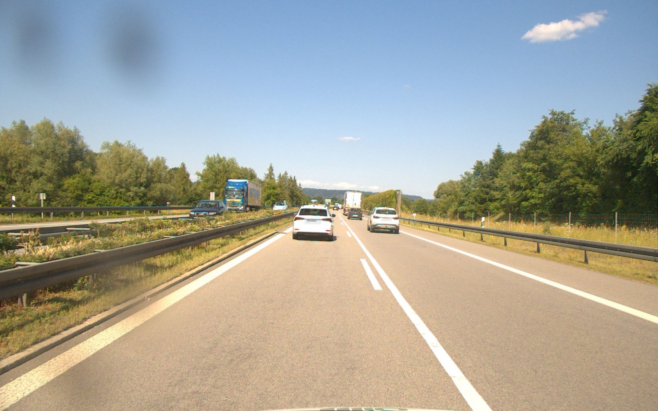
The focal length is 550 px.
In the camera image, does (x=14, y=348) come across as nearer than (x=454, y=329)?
Yes

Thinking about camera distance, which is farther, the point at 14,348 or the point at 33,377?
the point at 14,348

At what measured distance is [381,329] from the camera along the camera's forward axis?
22.5 feet

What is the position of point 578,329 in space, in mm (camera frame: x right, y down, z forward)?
(3141, 1560, 7125)

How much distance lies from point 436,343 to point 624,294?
19.5 feet

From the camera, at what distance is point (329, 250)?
1842cm

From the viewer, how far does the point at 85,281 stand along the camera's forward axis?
347 inches

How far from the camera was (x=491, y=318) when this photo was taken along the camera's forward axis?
7655 millimetres

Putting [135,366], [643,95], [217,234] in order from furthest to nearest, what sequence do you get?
[643,95] > [217,234] > [135,366]

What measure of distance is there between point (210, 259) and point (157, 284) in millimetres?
4193

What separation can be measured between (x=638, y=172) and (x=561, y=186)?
2227 cm

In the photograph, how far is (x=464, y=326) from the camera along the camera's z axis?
7.05 metres

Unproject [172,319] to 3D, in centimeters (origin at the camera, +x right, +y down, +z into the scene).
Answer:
(-211, 145, 722)

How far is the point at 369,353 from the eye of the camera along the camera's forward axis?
5.66 m

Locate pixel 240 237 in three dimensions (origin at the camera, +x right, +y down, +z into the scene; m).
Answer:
(-3.63, 1.28, 21.38)

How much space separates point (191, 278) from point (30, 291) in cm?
475

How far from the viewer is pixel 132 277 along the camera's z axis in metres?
9.42

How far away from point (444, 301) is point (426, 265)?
5609mm

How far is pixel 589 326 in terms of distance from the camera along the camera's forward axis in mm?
7306

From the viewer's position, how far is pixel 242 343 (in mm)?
6007

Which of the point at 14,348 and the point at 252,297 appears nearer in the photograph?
the point at 14,348

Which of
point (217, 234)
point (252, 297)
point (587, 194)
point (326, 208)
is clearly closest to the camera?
point (252, 297)

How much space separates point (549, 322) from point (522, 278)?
4947mm
